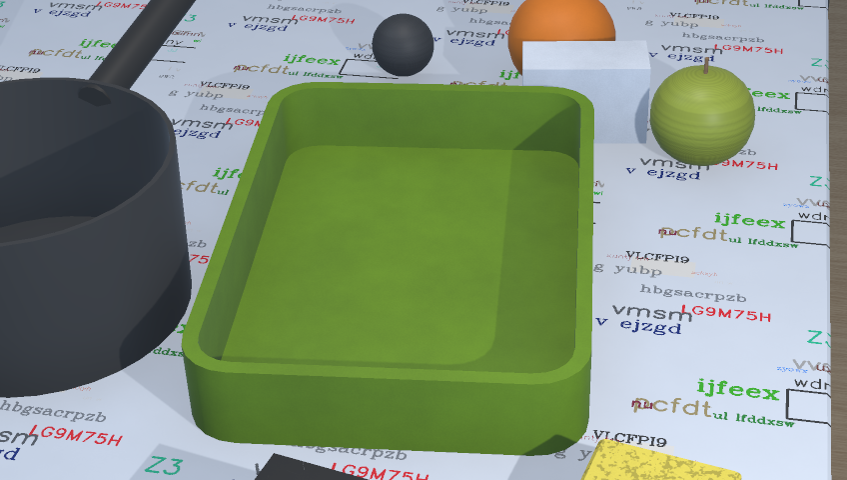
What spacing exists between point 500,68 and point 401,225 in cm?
20.7

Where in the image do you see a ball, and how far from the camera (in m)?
(403, 45), 1.019 m

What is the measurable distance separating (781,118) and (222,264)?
40.0cm

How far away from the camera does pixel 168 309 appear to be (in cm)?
80.9

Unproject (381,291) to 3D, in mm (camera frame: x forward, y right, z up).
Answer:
(838, -23, -28)

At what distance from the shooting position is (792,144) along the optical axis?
0.959 metres

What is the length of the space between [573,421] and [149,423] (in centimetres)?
21.1

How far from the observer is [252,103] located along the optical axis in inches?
40.31

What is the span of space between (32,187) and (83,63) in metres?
0.207

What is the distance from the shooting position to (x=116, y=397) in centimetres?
77.6

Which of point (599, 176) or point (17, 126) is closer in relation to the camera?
point (17, 126)

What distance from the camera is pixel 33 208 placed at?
2.962 ft

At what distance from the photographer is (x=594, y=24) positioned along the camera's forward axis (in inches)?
38.78

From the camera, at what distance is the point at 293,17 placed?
113.0 cm

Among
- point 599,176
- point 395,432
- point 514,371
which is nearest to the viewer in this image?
point 395,432

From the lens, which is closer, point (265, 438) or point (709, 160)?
point (265, 438)

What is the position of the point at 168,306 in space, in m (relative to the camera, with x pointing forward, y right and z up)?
(0.808, -0.136, -0.035)

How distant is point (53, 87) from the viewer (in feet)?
2.827
